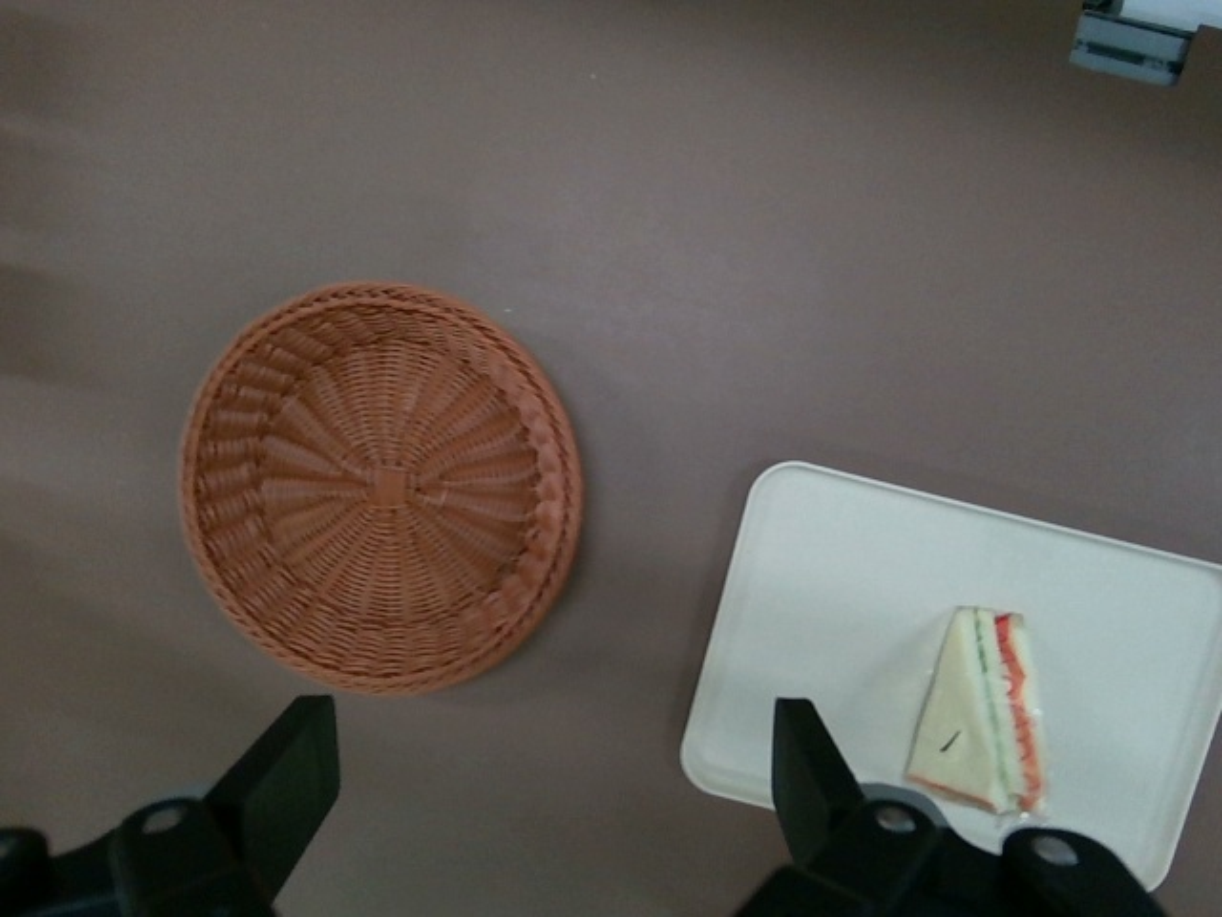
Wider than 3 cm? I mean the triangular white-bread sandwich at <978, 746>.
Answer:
yep
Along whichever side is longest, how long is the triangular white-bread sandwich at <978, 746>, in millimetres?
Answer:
about 141 mm
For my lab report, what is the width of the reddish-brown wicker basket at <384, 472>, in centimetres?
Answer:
about 28.8 cm
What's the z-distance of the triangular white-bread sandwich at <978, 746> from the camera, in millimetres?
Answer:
about 505 mm
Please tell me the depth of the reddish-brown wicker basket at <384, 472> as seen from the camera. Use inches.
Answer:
about 22.0 in
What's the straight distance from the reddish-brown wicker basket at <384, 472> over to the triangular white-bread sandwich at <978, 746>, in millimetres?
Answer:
about 466 mm
